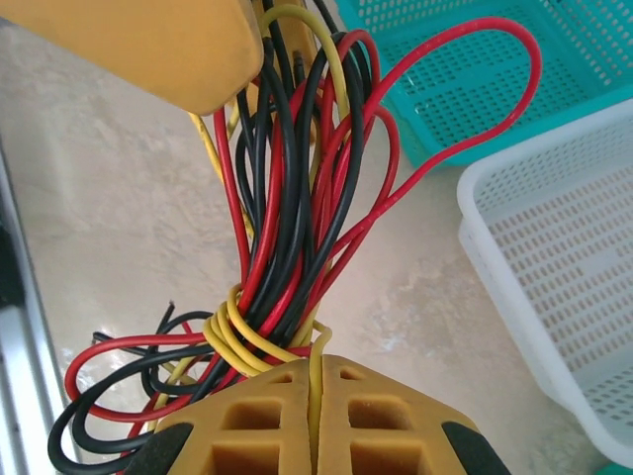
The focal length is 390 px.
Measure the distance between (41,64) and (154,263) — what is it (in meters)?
0.296

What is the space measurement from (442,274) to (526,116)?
240 millimetres

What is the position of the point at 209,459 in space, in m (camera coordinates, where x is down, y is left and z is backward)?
(0.034, 0.016, -0.058)

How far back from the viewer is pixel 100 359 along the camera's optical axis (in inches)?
14.76

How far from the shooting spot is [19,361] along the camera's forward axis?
0.369 metres

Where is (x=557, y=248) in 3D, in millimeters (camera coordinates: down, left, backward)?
(15, -271, -432)

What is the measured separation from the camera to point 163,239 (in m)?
0.414

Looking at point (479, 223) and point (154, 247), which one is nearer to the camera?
point (479, 223)

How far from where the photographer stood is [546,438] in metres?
0.378

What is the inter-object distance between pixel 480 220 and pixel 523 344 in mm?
145

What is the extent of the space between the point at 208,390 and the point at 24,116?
488 mm

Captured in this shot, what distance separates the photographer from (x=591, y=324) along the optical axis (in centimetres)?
40.9

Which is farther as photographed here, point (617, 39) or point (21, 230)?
point (617, 39)

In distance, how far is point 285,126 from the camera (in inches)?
3.72

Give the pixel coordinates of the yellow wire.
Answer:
(316, 367)

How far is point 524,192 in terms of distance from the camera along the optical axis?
43.0 centimetres

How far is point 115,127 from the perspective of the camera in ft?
1.478
